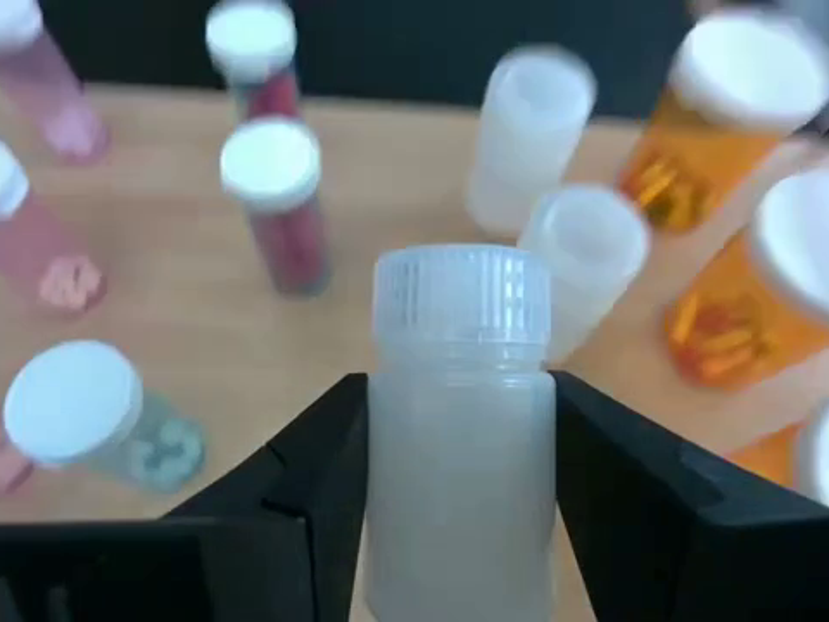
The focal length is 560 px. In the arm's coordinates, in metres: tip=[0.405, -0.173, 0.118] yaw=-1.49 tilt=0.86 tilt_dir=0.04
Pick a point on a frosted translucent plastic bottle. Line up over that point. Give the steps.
Frosted translucent plastic bottle: pixel (460, 503)
Where the gripper would land: (468, 404)
Offset right in the picture ≈ -0.004 m
Offset up in the picture ≈ -0.021 m
Picture right, in the arm's axes = (cos(yaw), sin(yaw)) = (cos(-1.49), sin(-1.49)) = (0.081, -0.997)
Picture up, in the arm's axes = (-sin(yaw), cos(yaw)) = (0.997, 0.081)
Move = offset right * picture right + offset up * picture up = -0.004 * (0.081, -0.997) + (-0.021) * (0.997, 0.081) = (-0.021, 0.002) m
Goal = tip + move = (0.405, -0.173) + (-0.021, 0.002) = (0.384, -0.171) m
Length of the move = sqrt((-0.021)^2 + 0.002^2) = 0.021 m
Lined up already (within 0.02 m)? 0.021 >= 0.02, so no
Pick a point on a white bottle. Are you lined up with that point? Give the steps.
White bottle: pixel (586, 234)
Where the gripper would land: (468, 404)
Offset right in the picture ≈ 0.034 m
Offset up in the picture ≈ 0.050 m
Picture right, in the arm's axes = (cos(yaw), sin(yaw)) = (cos(-1.49), sin(-1.49)) = (0.081, -0.997)
Picture up, in the arm's axes = (-sin(yaw), cos(yaw)) = (0.997, 0.081)
Move = offset right * picture right + offset up * picture up = 0.034 * (0.081, -0.997) + 0.050 * (0.997, 0.081) = (0.053, -0.030) m
Goal = tip + move = (0.405, -0.173) + (0.053, -0.030) = (0.458, -0.203) m
Length of the move = sqrt(0.053^2 + (-0.030)^2) = 0.061 m
Lined up (within 0.02 m)? 0.061 >= 0.02, so no
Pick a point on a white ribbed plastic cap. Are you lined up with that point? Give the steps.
White ribbed plastic cap: pixel (76, 389)
Where the gripper would land: (468, 404)
Offset right in the picture ≈ -0.084 m
Offset up in the picture ≈ 0.007 m
Picture right, in the arm's axes = (cos(yaw), sin(yaw)) = (cos(-1.49), sin(-1.49)) = (0.081, -0.997)
Picture up, in the arm's axes = (-sin(yaw), cos(yaw)) = (0.997, 0.081)
Move = offset right * picture right + offset up * picture up = -0.084 * (0.081, -0.997) + 0.007 * (0.997, 0.081) = (0.000, 0.084) m
Goal = tip + move = (0.405, -0.173) + (0.000, 0.084) = (0.405, -0.089) m
Length of the move = sqrt(0.000^2 + 0.084^2) = 0.084 m
Lined up (within 0.02 m)? 0.084 >= 0.02, so no
